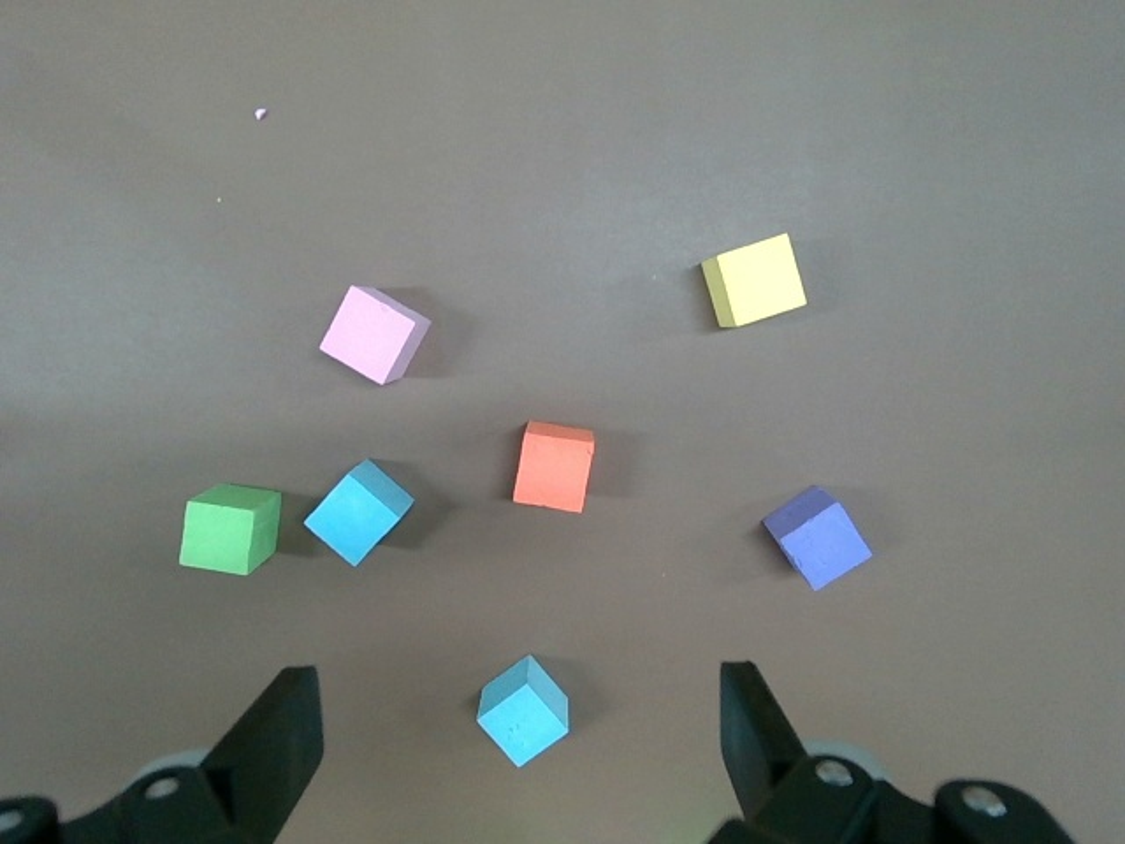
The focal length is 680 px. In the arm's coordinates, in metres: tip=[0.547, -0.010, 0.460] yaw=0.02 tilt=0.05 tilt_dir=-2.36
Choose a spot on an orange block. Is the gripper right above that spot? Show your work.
Orange block: at (556, 456)
Where the gripper would land: (567, 414)
Gap right in the image ≈ -0.008 m
Gap up in the image ≈ -0.027 m
Image right, in the arm's axes = (cos(yaw), sin(yaw)) = (cos(0.02), sin(0.02)) = (1.000, 0.020)
Image up, in the arm's axes = (-sin(yaw), cos(yaw)) = (-0.020, 1.000)
Move = gap right * image right + gap up * image up = -0.008 * (1.000, 0.020) + (-0.027) * (-0.020, 1.000) = (-0.007, -0.027) m
Goal = tip + move = (0.547, -0.010) + (-0.007, -0.027) = (0.540, -0.037) m
Length of the move = sqrt((-0.007)^2 + (-0.027)^2) = 0.028 m
Lined up (within 0.02 m)? 0.028 >= 0.02, so no
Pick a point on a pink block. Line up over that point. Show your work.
Pink block: at (377, 333)
Where the gripper would land: (567, 414)
Gap right in the image ≈ -0.150 m
Gap up in the image ≈ 0.077 m
Image right, in the arm's axes = (cos(yaw), sin(yaw)) = (cos(0.02), sin(0.02)) = (1.000, 0.020)
Image up, in the arm's axes = (-sin(yaw), cos(yaw)) = (-0.020, 1.000)
Move = gap right * image right + gap up * image up = -0.150 * (1.000, 0.020) + 0.077 * (-0.020, 1.000) = (-0.152, 0.074) m
Goal = tip + move = (0.547, -0.010) + (-0.152, 0.074) = (0.395, 0.064) m
Length of the move = sqrt((-0.152)^2 + 0.074^2) = 0.169 m
Already lined up (within 0.02 m)? 0.169 >= 0.02, so no
